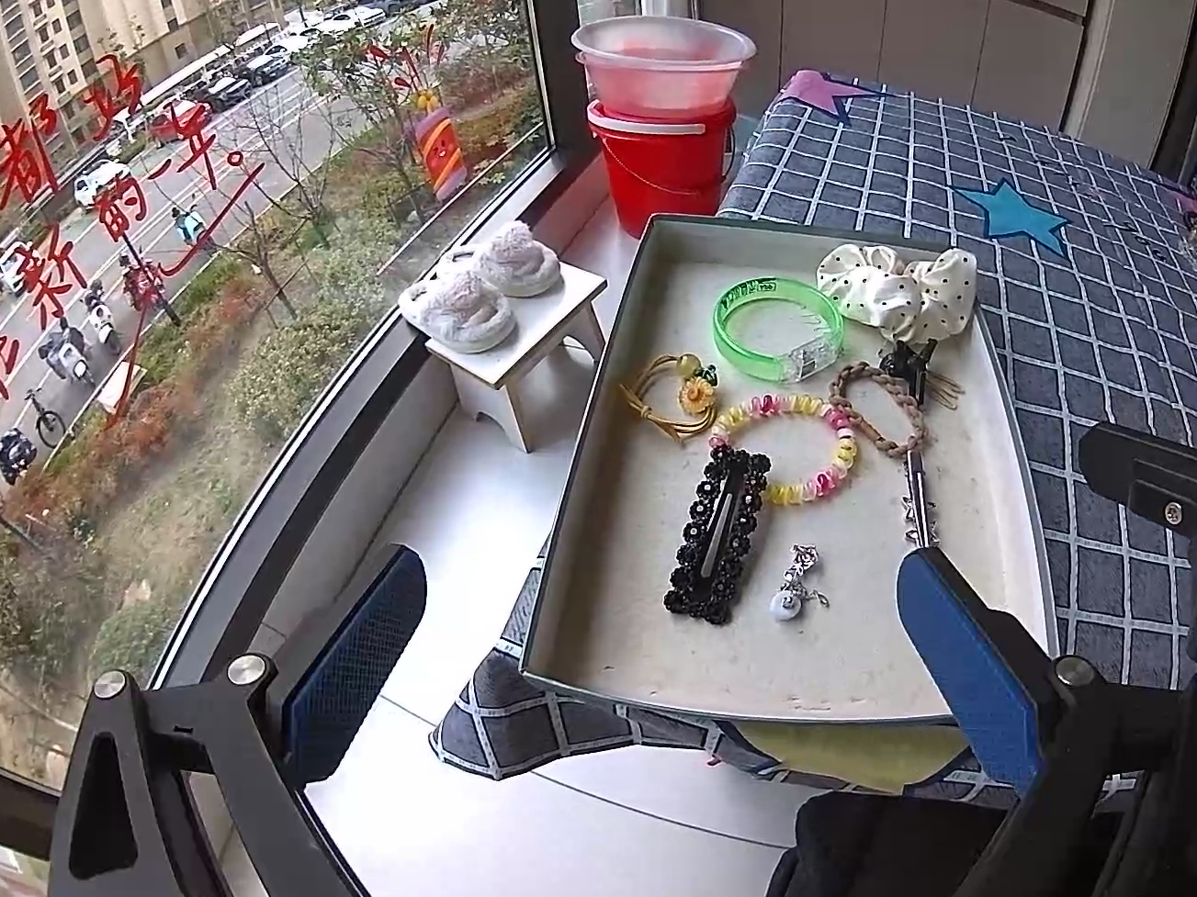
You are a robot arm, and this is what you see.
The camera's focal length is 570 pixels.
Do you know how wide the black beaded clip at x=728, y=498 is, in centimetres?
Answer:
~2.9 centimetres
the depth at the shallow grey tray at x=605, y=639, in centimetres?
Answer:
~22.0 centimetres
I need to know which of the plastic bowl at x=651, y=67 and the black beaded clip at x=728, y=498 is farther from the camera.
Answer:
the plastic bowl
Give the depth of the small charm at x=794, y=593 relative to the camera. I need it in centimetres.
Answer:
~22.3 centimetres
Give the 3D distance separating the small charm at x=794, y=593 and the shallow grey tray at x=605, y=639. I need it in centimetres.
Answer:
~8.1 centimetres
